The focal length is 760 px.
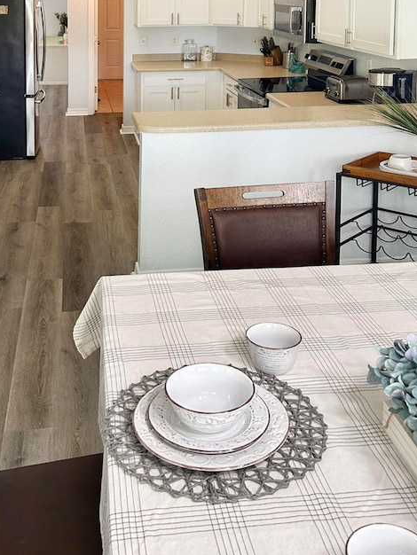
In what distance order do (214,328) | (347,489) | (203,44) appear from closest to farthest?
(347,489) < (214,328) < (203,44)

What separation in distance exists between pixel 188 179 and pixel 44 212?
2355 millimetres

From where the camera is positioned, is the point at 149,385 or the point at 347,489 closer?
the point at 347,489

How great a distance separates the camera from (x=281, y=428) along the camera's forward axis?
133cm

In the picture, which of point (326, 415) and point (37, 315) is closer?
point (326, 415)

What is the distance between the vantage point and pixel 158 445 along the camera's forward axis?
127cm

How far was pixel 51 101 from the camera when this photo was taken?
463 inches

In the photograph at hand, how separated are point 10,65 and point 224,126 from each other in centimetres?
424

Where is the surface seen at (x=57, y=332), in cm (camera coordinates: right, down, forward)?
(-75, 28, 376)

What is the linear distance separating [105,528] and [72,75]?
980 centimetres

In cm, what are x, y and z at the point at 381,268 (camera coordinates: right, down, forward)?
(50, -3, 220)

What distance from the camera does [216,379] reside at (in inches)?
55.8

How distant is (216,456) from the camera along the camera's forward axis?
1253 millimetres

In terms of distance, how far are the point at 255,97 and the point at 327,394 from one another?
4948mm

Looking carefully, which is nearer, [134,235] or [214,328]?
[214,328]

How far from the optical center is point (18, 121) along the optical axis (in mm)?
7544

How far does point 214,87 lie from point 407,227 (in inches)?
169

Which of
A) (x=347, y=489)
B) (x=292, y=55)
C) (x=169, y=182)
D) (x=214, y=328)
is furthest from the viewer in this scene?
(x=292, y=55)

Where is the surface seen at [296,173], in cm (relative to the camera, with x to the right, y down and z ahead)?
(46, -55, 401)

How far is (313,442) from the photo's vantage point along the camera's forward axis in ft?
4.31

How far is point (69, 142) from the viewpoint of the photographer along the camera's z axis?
28.2ft

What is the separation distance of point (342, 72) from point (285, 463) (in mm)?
4919

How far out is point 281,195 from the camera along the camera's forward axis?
245cm
